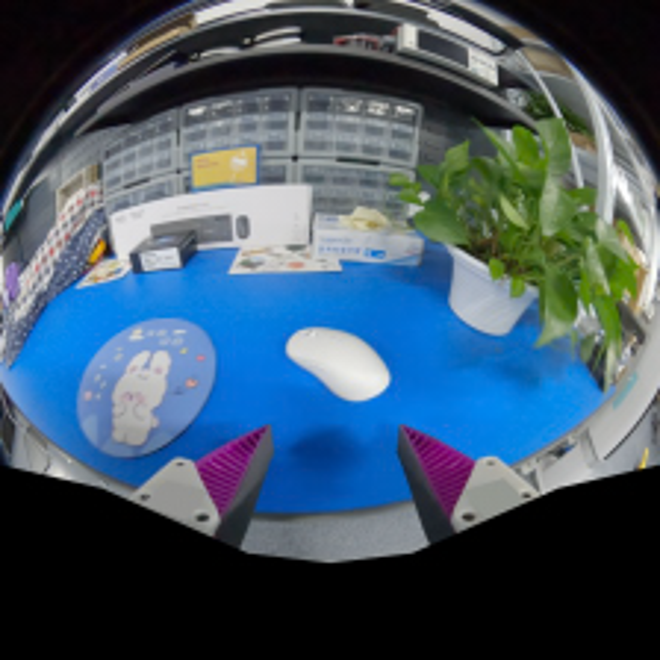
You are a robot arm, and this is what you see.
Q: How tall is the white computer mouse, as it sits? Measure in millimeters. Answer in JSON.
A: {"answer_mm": 31}
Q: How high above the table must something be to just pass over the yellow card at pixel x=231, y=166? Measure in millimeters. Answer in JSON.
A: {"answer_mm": 218}
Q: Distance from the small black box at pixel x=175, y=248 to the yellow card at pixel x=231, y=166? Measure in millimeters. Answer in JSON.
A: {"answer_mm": 201}
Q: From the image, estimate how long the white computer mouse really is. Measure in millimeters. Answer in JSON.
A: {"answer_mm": 108}
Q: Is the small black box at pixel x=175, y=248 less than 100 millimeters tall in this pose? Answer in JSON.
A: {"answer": true}
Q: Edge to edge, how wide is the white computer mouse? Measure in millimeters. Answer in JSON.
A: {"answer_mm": 60}
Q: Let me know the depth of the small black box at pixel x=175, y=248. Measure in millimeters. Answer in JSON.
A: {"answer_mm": 424}
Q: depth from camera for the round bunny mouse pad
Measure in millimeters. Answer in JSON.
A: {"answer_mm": 235}
